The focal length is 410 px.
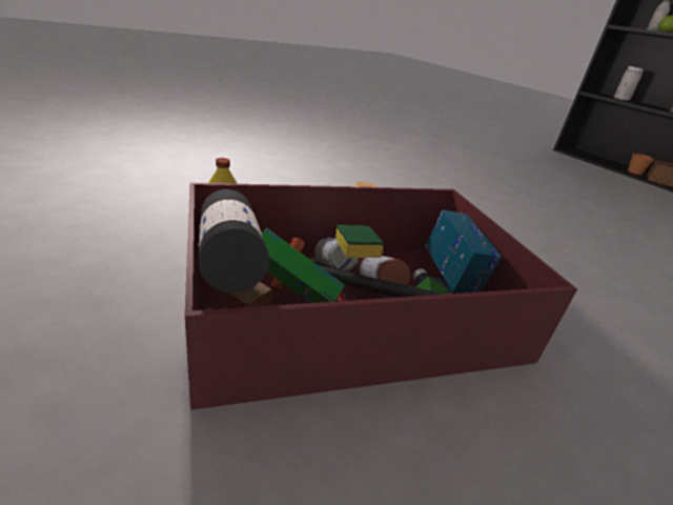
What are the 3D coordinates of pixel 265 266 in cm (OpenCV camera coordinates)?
(-9.3, 1.9, 53.9)

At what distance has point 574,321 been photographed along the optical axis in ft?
2.899

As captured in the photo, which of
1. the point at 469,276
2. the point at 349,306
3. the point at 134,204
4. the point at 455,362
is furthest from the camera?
the point at 134,204

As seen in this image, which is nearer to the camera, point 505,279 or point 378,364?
point 378,364

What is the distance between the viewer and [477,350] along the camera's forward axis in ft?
2.232

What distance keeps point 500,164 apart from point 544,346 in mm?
1308

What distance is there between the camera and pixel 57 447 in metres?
0.499

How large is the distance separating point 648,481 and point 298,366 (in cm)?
51.8

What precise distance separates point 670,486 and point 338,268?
1.941 feet

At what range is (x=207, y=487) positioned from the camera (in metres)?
0.484

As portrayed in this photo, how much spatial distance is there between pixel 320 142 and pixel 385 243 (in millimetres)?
881

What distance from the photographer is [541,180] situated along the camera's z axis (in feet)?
5.686

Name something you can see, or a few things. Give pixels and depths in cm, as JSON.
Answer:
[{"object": "jar", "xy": [333, 255], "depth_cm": 78.3}, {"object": "box", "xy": [300, 271], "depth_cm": 68.0}, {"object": "bottle", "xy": [384, 269], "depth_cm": 77.3}]

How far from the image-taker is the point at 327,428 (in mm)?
574

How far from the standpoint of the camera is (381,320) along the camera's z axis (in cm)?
57.7

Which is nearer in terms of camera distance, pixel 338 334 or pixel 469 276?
pixel 338 334

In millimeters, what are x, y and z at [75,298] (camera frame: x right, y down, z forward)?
(-462, 81, 724)

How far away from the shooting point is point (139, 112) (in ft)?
5.725
